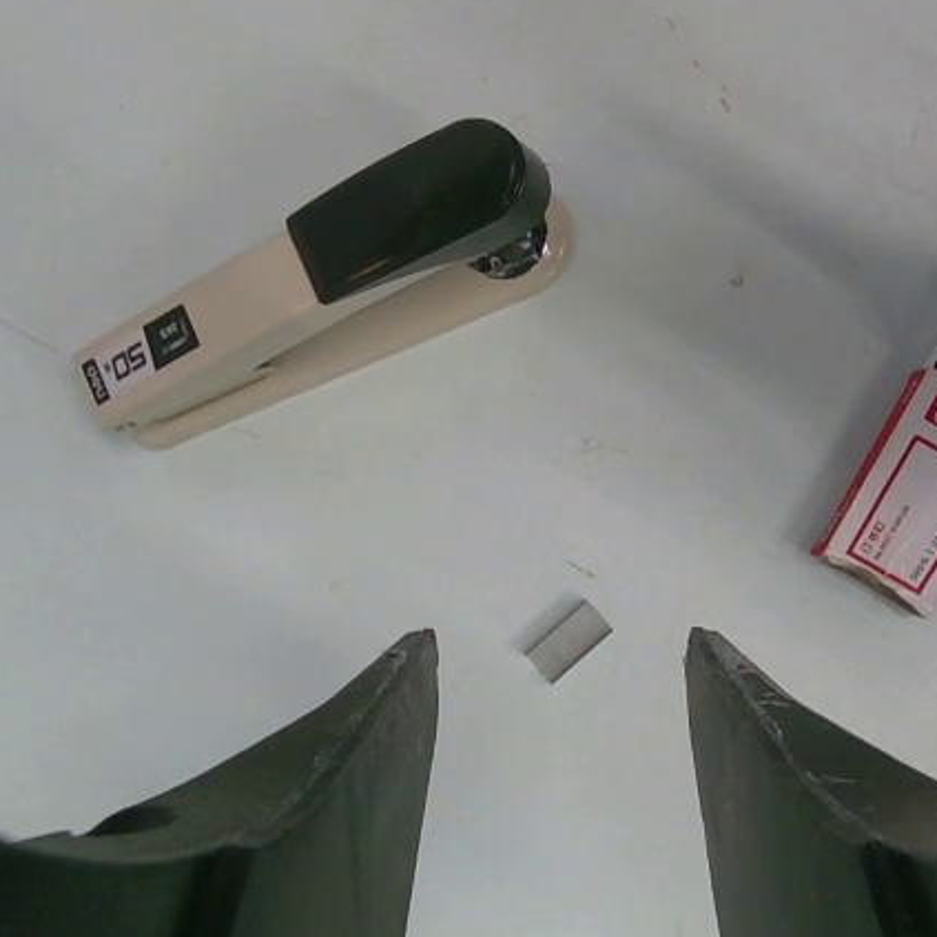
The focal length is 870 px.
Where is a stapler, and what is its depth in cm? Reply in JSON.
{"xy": [452, 227], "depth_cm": 21.3}
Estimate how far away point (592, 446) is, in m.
0.275
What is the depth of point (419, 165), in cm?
21.3
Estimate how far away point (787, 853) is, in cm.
8.6
